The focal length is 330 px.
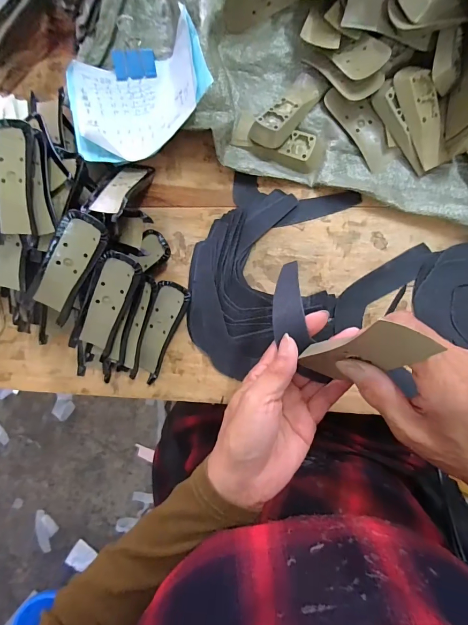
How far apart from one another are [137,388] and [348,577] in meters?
0.28

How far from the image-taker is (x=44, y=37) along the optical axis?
0.46 metres

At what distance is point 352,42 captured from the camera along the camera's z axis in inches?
14.34

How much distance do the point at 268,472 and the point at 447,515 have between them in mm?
283

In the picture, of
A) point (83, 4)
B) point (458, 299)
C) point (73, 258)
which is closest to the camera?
point (73, 258)

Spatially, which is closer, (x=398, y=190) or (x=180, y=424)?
(x=398, y=190)

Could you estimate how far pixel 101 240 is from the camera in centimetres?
32.8

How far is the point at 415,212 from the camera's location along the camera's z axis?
0.36 m

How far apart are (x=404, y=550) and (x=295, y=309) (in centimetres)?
17.5

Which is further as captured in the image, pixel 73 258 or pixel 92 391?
pixel 92 391

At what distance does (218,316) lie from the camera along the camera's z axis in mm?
378

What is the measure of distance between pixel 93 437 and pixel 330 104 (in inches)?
45.27

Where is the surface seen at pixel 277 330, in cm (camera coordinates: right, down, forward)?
(3.6, 1.5, 26.9)

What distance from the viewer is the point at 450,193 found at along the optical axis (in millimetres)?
364

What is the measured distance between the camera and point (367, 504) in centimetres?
30.1

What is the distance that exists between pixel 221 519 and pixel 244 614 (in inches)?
2.50

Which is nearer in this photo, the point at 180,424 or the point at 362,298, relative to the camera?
the point at 362,298

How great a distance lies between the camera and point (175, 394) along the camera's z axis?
38.6 centimetres

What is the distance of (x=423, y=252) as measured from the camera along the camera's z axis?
0.37m

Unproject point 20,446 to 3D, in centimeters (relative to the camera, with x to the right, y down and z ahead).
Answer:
(-74.6, 46.8, 114.3)

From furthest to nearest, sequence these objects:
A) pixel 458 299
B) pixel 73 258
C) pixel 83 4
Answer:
1. pixel 83 4
2. pixel 458 299
3. pixel 73 258

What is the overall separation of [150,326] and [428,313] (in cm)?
31.4

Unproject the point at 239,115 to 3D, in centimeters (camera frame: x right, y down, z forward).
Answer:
(0.6, -24.0, 39.9)
